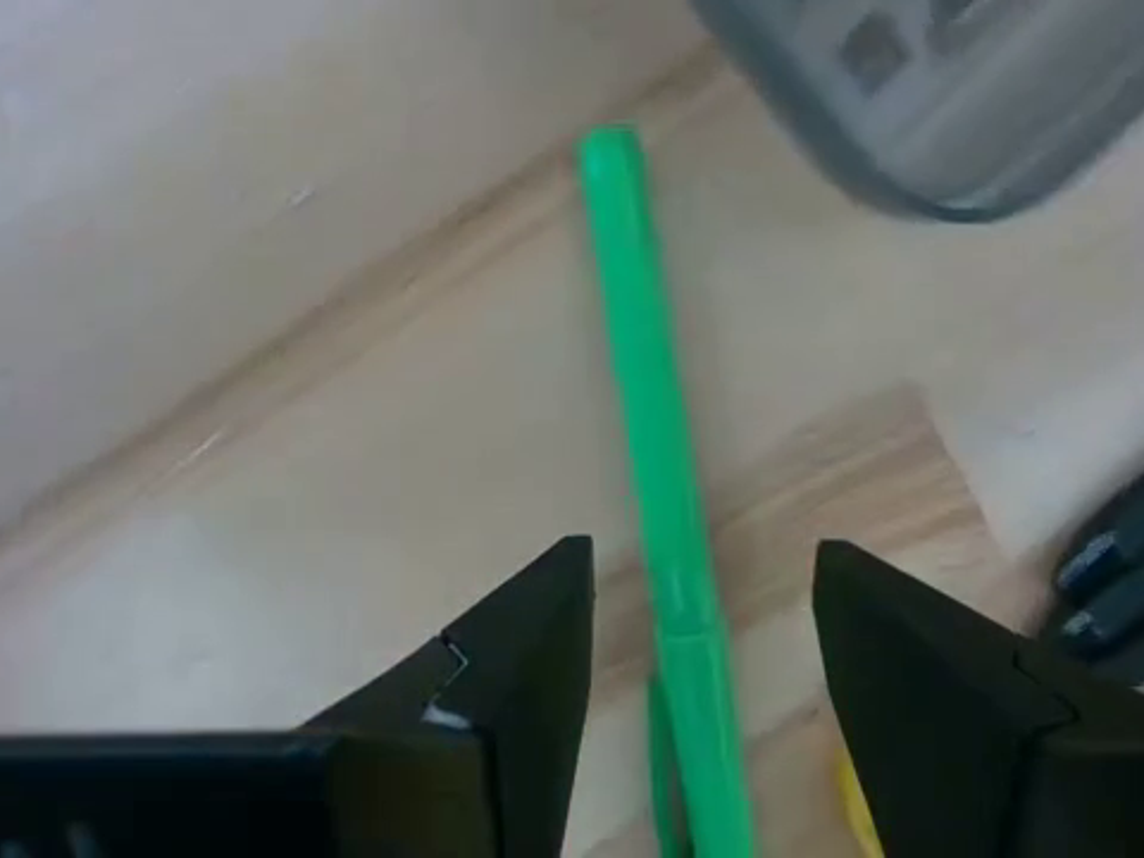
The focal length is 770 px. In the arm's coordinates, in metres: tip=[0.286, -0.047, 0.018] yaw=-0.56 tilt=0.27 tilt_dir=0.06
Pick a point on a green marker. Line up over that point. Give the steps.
Green marker: pixel (654, 454)
Where the gripper would land: (681, 542)
Offset right in the image ≈ -0.004 m
Offset up in the image ≈ 0.014 m
Image right, in the arm's axes = (cos(yaw), sin(yaw)) = (cos(-0.56), sin(-0.56)) = (0.847, -0.531)
Image up, in the arm's axes = (-sin(yaw), cos(yaw)) = (0.531, 0.847)
Move = offset right × image right + offset up × image up = -0.004 × (0.847, -0.531) + 0.014 × (0.531, 0.847) = (0.004, 0.014) m
Target = tip + move = (0.286, -0.047) + (0.004, 0.014) = (0.290, -0.033) m
Length of the move = √(0.004² + 0.014²) = 0.015 m
Lined up before the move (within 0.02 m)? 0.015 < 0.02, so yes
